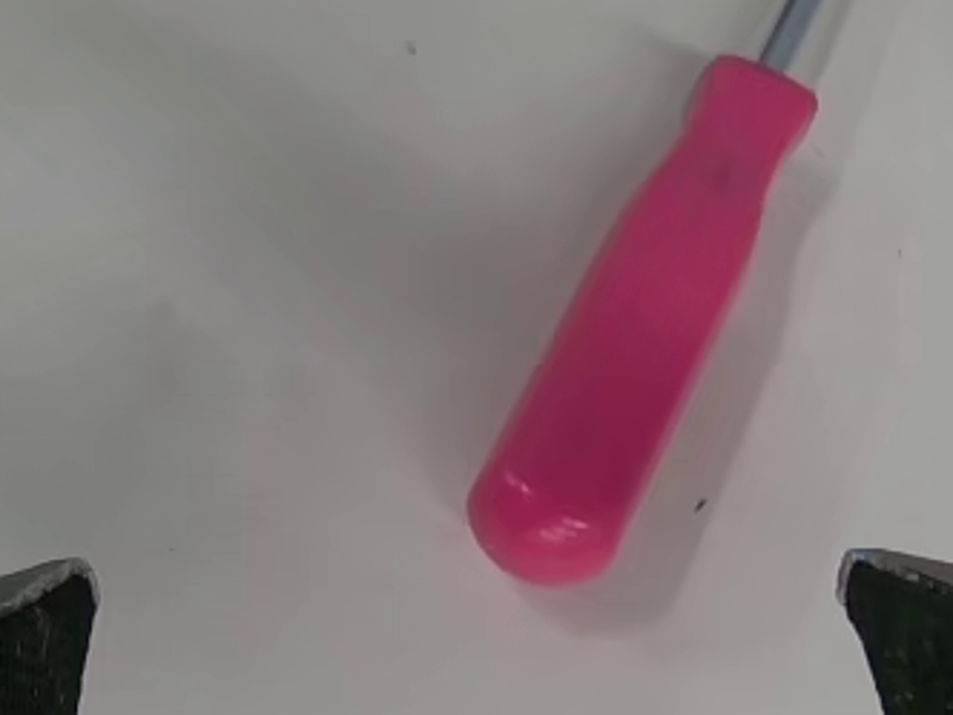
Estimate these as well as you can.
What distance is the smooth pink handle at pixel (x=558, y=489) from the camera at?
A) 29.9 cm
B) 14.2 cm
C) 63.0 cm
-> B)
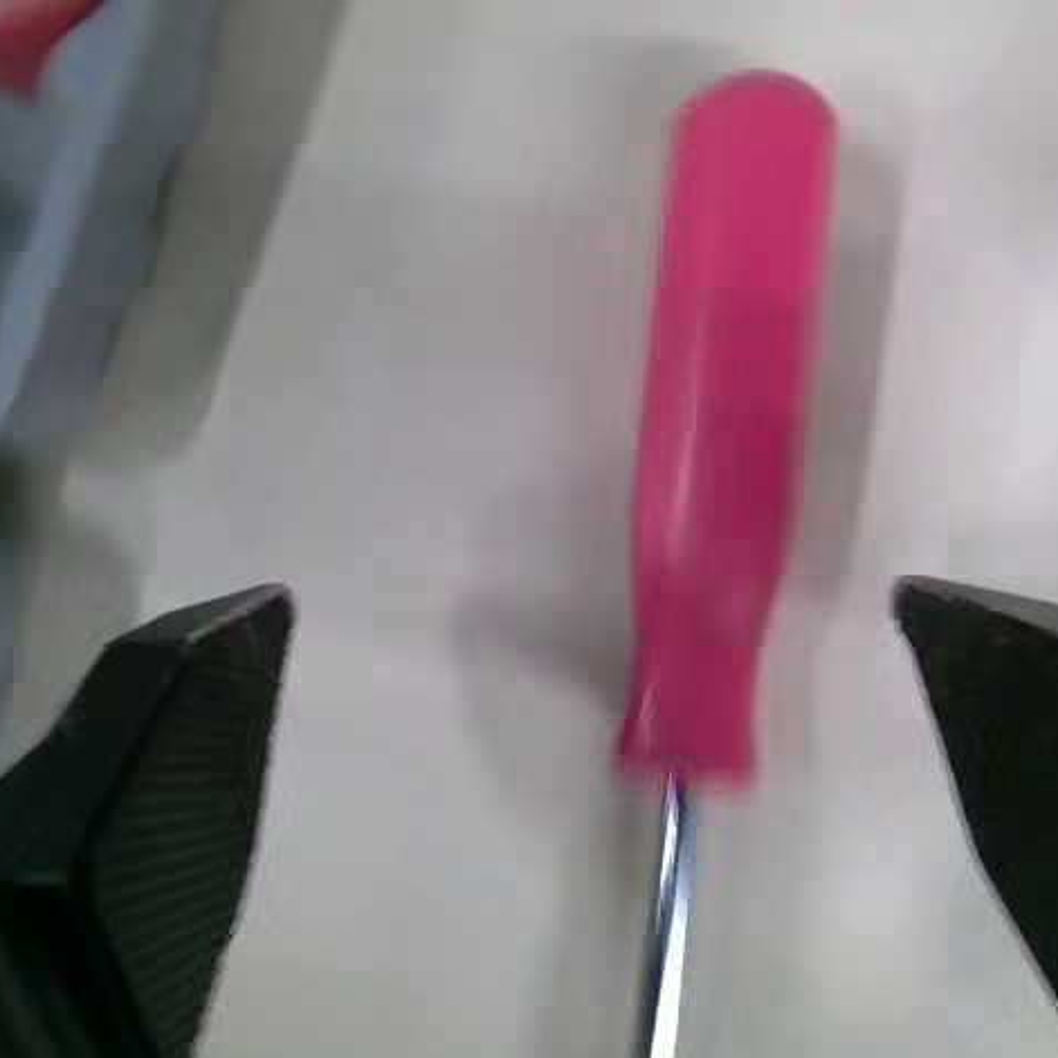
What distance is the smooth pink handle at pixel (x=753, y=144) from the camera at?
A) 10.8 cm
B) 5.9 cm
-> A)
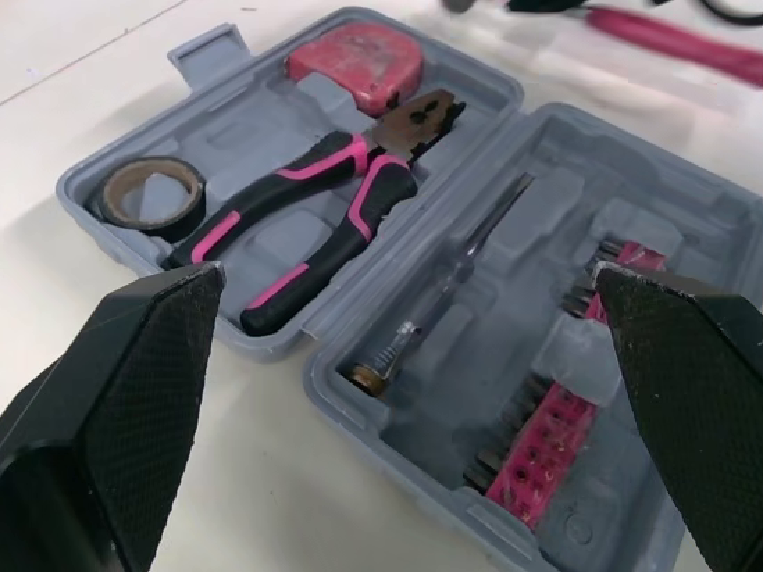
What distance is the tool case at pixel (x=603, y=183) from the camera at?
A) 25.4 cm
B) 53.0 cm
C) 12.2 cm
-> A)
